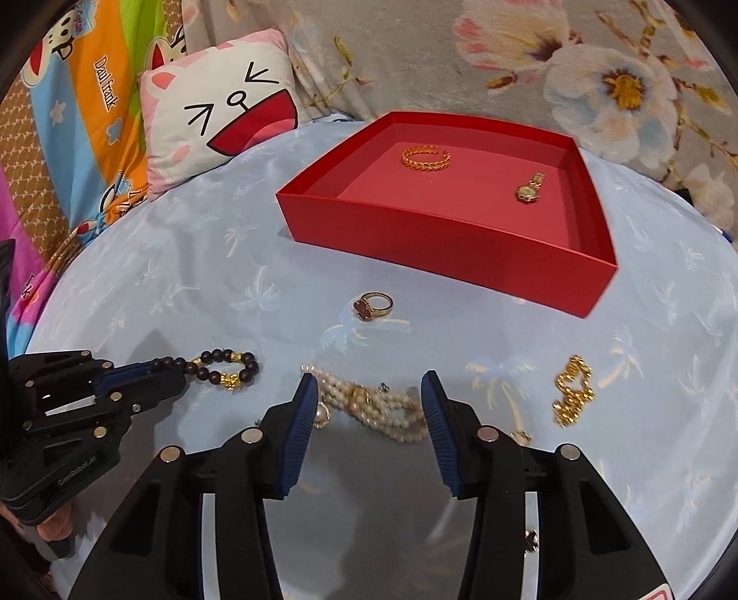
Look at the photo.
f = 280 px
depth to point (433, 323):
0.165 m
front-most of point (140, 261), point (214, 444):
point (214, 444)
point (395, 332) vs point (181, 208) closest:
point (395, 332)
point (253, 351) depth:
0.165 m
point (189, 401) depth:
0.144 m
